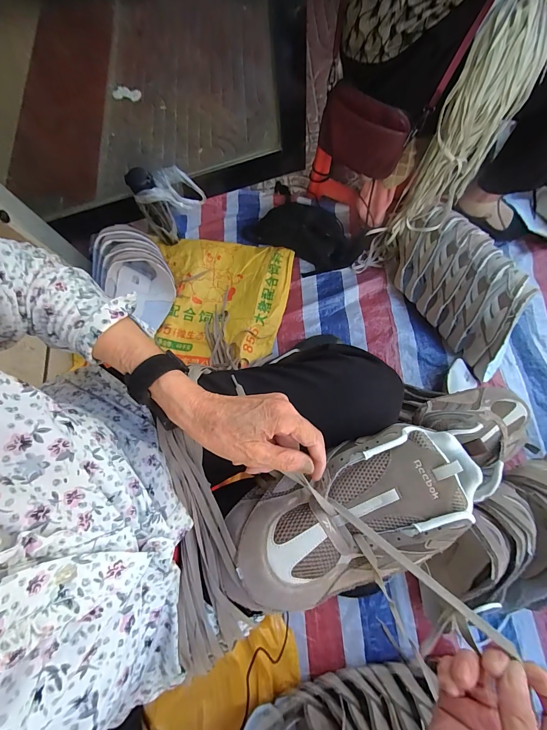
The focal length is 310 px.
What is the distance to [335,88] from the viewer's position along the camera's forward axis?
64.5 centimetres

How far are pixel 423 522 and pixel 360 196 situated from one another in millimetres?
831

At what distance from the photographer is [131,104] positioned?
3.871 ft

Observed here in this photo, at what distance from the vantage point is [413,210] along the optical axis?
0.781 m

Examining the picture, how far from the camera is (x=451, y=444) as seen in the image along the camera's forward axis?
35.3cm

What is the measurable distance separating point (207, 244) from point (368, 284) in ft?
1.620

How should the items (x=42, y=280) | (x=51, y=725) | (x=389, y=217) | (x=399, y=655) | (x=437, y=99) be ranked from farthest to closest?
(x=389, y=217) > (x=399, y=655) > (x=437, y=99) > (x=42, y=280) > (x=51, y=725)

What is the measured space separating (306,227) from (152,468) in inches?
30.36

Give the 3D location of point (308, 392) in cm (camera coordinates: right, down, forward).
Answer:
(3.9, 3.0, 34.3)

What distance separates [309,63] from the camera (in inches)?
46.71

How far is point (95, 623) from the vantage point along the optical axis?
211 millimetres

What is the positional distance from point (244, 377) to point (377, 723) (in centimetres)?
67.4

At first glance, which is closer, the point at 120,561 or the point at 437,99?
the point at 120,561

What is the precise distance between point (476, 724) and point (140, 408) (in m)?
0.400

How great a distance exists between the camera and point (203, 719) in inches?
25.69

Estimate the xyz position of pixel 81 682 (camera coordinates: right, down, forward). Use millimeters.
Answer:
(-128, 211, 205)

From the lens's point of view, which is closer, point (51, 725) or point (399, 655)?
point (51, 725)

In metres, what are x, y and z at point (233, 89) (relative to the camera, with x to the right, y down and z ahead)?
(-0.152, -1.045, 1.172)

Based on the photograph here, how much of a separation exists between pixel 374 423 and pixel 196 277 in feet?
2.393

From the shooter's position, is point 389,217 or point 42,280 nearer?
point 42,280

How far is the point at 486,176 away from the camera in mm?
777

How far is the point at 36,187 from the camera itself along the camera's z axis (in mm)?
829

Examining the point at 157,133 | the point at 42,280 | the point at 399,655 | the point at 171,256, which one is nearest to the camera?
the point at 42,280
